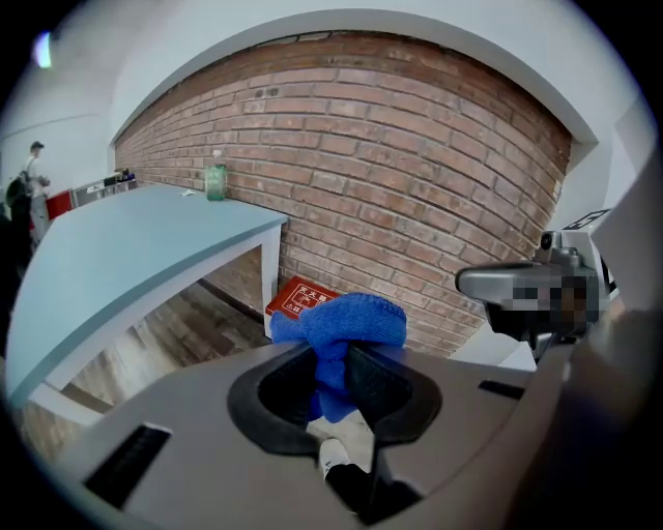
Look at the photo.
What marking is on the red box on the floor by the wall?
It has white writing that looks like Chinese characters.
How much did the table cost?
I can't tell the table's price from the photo.
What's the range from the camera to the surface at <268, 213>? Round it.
roughly 53 cm
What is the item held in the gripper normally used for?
Wiping and cleaning surfaces
